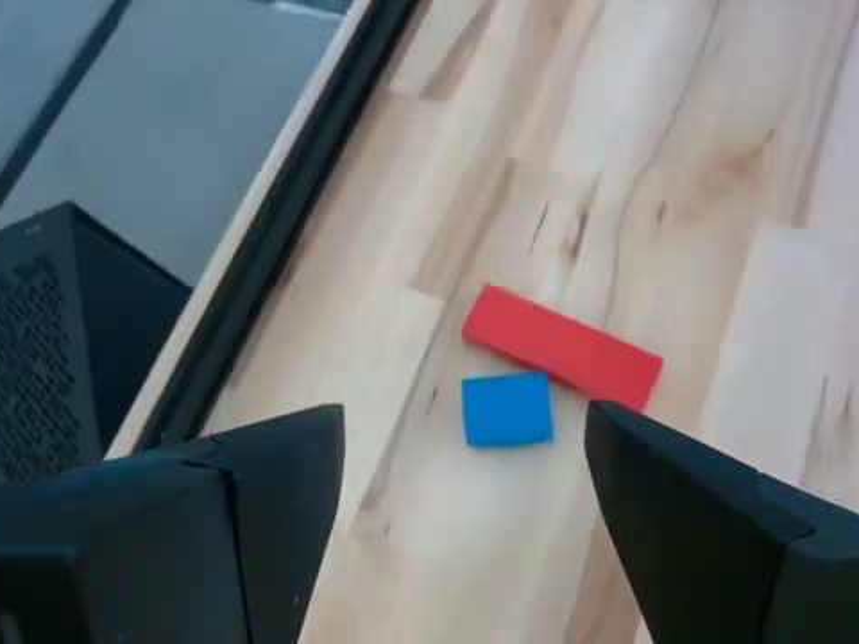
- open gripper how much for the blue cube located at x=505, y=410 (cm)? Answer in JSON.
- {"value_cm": 4.0}
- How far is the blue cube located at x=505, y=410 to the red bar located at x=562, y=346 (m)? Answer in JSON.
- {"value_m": 0.042}
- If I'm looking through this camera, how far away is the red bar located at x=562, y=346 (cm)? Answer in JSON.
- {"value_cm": 27.1}
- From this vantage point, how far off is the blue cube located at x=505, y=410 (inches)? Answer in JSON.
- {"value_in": 10.2}
